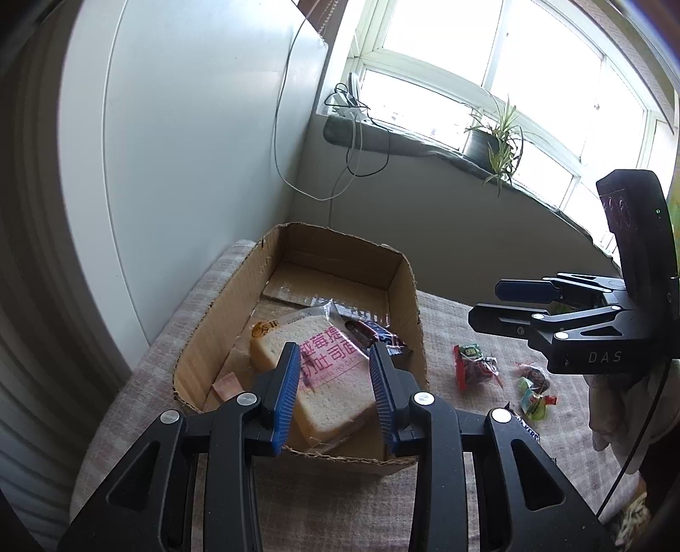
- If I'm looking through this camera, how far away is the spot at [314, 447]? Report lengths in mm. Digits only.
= 151
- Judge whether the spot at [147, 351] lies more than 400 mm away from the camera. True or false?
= False.
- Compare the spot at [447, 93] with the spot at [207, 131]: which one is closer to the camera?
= spot at [207, 131]
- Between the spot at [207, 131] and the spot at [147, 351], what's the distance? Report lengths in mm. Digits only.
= 230
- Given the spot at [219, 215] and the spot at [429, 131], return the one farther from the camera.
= spot at [429, 131]
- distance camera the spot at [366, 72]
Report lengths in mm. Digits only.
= 1062
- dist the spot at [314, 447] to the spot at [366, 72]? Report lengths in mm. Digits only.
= 1549
